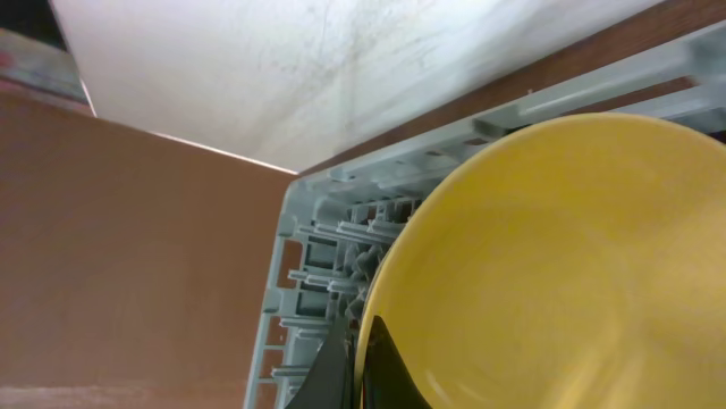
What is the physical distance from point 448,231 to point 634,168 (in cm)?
5.6

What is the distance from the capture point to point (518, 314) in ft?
0.428

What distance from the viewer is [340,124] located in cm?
49.3

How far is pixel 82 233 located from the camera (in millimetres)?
569

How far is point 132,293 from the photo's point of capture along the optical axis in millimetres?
594

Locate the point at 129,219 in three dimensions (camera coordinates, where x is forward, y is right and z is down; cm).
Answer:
(60.2, -38.6, 2.4)

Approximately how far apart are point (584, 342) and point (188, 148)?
675mm

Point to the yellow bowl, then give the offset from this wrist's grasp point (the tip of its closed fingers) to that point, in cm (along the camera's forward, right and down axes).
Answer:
(545,261), offset (3.3, 6.4, -1.4)

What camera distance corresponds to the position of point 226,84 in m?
0.430

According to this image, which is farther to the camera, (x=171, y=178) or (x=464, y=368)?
(x=171, y=178)

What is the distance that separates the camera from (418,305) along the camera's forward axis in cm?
11.9

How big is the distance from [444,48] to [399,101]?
0.104 m

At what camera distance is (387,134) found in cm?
49.3

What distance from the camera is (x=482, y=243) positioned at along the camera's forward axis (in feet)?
0.404

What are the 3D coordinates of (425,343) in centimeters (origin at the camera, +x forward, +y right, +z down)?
(12.2, 2.1, 4.6)

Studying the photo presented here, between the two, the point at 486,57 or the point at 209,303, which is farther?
the point at 209,303

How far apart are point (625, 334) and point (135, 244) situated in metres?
0.668
